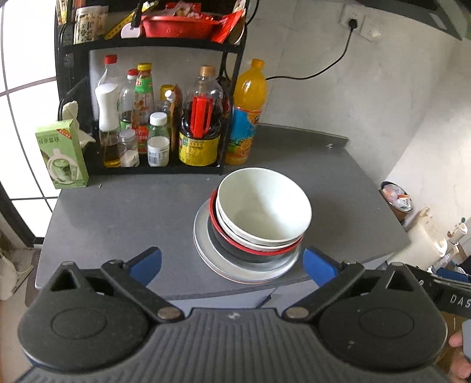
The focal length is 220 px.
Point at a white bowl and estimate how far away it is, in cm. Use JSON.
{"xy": [259, 202], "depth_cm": 42.1}
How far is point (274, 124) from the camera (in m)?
0.758
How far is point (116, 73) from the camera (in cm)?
45.9
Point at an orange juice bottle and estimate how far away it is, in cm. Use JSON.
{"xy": [250, 87], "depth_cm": 46.4}
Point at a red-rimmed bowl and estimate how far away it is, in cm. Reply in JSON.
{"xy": [215, 222], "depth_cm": 33.8}
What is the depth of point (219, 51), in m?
0.520
